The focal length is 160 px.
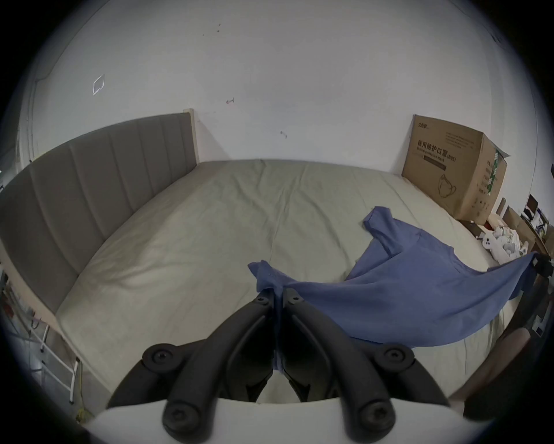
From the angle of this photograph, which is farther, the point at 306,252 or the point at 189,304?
the point at 306,252

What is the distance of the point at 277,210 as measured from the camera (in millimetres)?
494

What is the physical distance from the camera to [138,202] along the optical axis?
50.4 centimetres

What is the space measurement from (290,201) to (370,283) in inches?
14.32

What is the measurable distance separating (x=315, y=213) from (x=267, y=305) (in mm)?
425

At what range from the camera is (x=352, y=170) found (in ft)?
2.935

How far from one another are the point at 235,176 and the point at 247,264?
52.6cm

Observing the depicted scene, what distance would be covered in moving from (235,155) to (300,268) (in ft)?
3.093

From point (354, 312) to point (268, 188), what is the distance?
520mm

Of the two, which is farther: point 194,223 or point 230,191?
point 230,191

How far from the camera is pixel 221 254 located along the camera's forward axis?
0.345 meters

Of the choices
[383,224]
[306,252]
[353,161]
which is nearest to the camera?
[306,252]

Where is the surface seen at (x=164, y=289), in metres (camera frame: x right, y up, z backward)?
(-0.222, -0.132, -0.257)

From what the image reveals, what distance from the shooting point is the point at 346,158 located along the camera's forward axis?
1.000m

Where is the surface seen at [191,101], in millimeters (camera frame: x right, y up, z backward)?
(-564, 791, -789)

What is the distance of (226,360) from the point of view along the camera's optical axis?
0.144 feet

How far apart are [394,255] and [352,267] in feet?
0.401

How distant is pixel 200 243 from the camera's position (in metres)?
0.371

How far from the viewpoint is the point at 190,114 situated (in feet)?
2.621

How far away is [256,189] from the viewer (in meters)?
0.617

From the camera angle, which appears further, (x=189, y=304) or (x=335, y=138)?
(x=335, y=138)

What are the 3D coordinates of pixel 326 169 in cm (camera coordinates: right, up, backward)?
(27.6, 29.7, -86.9)

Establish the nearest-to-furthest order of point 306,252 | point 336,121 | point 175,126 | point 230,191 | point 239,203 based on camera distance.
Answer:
point 306,252 → point 239,203 → point 230,191 → point 175,126 → point 336,121
